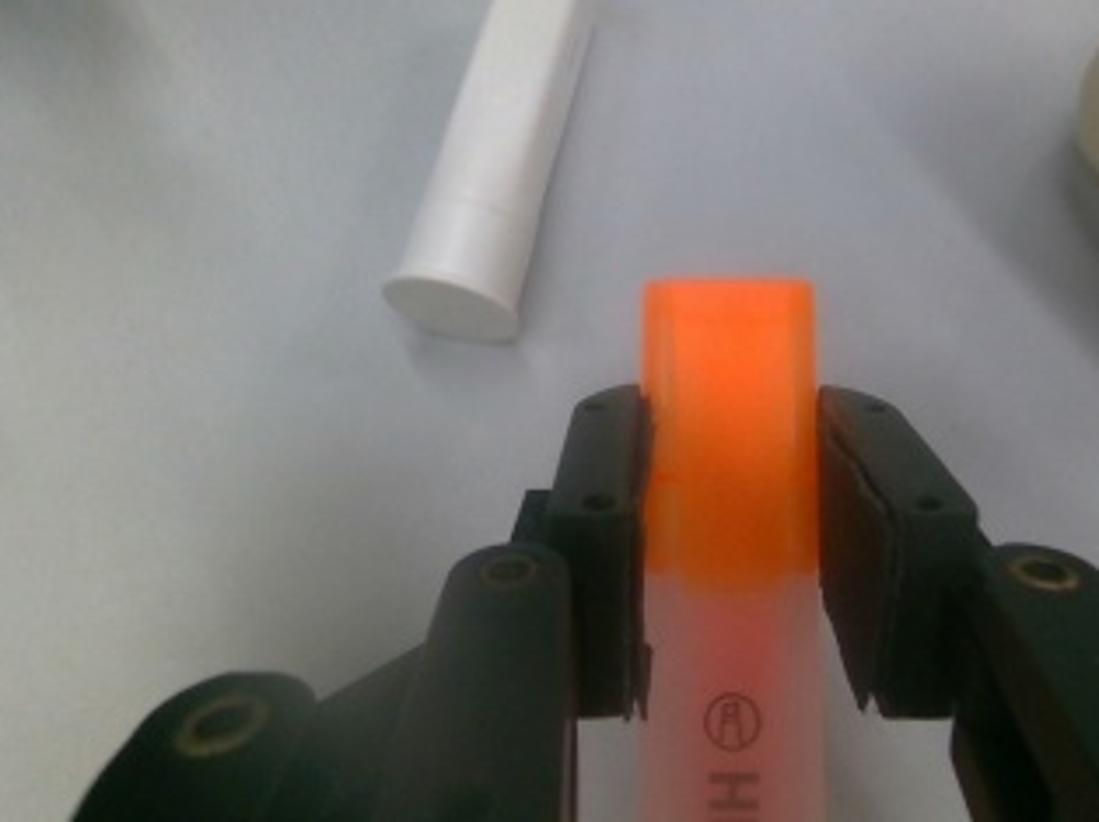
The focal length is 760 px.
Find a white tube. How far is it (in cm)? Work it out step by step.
Location: (453, 288)
Endpoints: (446, 141), (551, 167)
Apparent size = sqrt((551 - 446)^2 + (167 - 141)^2) = 108 px
Actual size: about 2.1 cm
Depth = focal length * actual size / apparent size = 760 * 2.1 / 108 = 14.8 cm
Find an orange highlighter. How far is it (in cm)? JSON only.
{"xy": [729, 729], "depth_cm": 7.9}
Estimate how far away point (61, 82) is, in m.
0.19
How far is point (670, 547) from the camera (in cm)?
8.0
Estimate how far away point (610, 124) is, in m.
0.18
